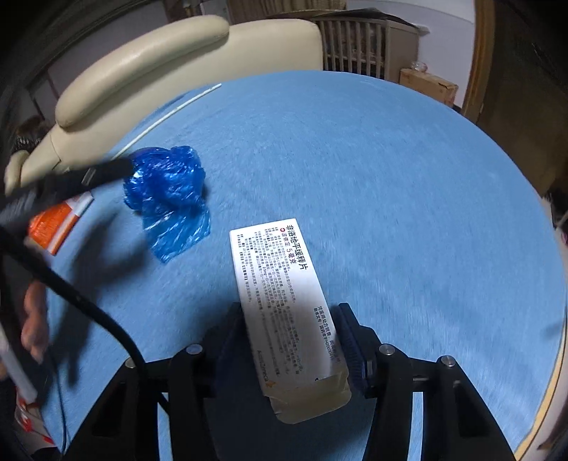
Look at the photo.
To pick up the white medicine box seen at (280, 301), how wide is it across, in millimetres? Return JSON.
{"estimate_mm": 44}
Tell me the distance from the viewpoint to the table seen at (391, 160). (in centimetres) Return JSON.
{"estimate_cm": 18.4}
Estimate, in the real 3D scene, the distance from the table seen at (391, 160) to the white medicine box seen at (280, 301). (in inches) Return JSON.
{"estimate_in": 6.8}
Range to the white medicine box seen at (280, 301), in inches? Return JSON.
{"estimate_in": 4.4}
